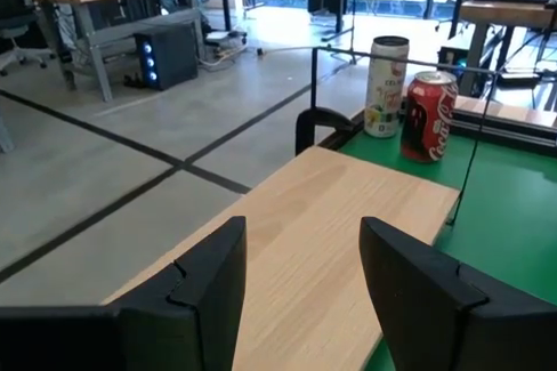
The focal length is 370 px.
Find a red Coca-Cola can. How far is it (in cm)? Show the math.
Position in the image: (432, 89)
Edges: (406, 113), (451, 119)
Span in pixels = sqrt((451 - 406)**2 + (119 - 113)**2) = 45 px
Physical span ~ 6.3 cm
Distance = focal length * physical span / span in pixels = 370 * 6.3 / 45 = 51.8 cm
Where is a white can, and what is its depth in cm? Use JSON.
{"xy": [386, 74], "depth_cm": 58.7}
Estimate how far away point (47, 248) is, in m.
1.588
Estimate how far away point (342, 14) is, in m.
4.348
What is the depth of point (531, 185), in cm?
51.0
